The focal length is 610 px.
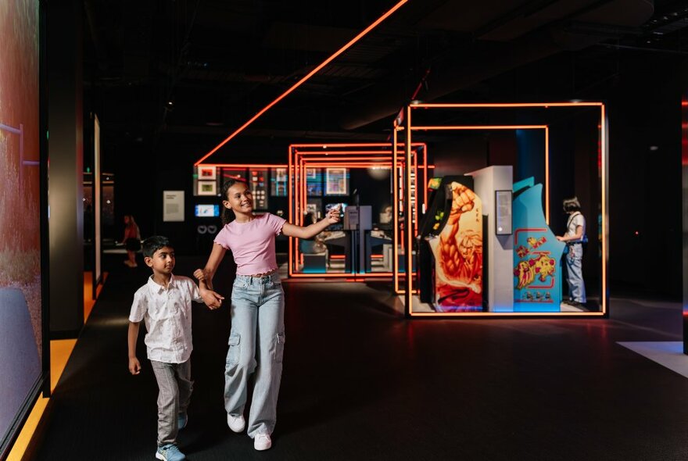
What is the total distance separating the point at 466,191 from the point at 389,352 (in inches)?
110

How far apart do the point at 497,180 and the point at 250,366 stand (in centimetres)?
493

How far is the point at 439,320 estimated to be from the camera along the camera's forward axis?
24.3 feet

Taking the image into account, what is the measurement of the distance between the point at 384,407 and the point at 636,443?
4.99 feet

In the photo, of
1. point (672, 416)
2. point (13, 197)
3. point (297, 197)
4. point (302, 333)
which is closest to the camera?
point (13, 197)

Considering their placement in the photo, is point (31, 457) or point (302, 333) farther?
point (302, 333)

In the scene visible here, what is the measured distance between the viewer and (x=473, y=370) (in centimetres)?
503

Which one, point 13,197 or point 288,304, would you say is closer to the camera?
point 13,197

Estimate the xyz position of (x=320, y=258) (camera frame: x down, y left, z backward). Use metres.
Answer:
(0.57, 0.47, -12.51)

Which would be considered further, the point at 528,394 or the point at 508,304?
the point at 508,304

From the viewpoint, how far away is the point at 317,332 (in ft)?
22.0

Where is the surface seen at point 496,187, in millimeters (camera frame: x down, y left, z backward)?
(-535, -1873, -7492)

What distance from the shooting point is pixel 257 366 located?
344 centimetres

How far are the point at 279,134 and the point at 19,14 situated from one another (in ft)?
45.8

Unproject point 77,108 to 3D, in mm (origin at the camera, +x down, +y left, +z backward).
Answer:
(-1310, 2859, -6512)

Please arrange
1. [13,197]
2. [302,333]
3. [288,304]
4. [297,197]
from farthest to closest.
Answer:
1. [297,197]
2. [288,304]
3. [302,333]
4. [13,197]

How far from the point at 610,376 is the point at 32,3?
497 cm

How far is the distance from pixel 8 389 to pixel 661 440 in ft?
11.7

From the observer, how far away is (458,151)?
17.1 m

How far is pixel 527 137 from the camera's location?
45.5 ft

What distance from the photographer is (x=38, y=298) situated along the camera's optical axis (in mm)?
3887

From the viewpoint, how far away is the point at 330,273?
12469 mm

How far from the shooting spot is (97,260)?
33.4ft
